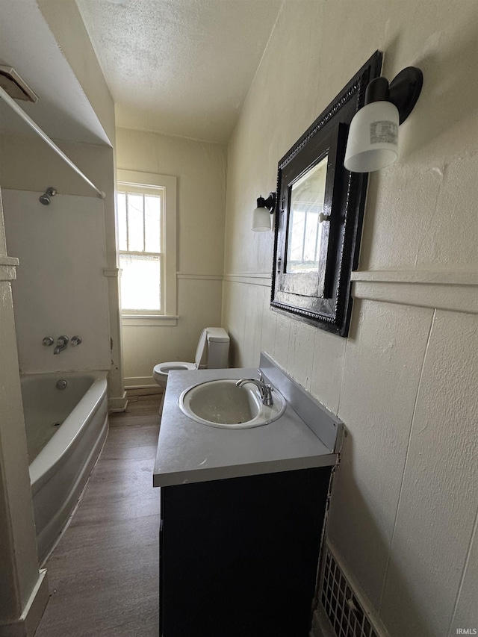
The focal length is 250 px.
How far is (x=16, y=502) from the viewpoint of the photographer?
861 mm

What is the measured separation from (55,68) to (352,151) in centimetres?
166

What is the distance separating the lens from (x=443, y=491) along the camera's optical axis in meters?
0.52

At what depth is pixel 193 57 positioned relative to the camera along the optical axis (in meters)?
1.62

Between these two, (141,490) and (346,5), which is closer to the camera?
(346,5)

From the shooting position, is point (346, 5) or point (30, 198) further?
point (30, 198)

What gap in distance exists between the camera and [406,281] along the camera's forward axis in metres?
0.58

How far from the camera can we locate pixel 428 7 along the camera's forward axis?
0.54 m

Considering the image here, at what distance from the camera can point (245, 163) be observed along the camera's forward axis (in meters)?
1.99

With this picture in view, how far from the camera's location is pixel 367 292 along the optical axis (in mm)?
705

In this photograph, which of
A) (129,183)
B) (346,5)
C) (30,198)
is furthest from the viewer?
(129,183)

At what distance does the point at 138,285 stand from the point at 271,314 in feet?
6.28

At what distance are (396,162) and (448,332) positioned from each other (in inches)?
17.0

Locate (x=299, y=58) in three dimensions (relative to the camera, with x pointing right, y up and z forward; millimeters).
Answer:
(264, 1141, 1117)

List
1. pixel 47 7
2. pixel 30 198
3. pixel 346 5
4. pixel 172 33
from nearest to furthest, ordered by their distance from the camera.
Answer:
pixel 346 5 < pixel 47 7 < pixel 172 33 < pixel 30 198

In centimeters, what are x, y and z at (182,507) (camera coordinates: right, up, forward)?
(-16, -54, 73)

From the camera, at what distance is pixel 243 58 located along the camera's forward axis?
1.61m

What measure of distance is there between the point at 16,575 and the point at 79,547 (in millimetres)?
437

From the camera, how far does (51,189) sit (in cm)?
198

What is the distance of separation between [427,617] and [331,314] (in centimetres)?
72

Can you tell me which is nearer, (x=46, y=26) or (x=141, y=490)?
(x=46, y=26)

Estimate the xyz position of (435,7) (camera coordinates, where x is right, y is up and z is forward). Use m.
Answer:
(0.41, 0.64, 0.53)

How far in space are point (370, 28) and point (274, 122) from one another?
763 mm
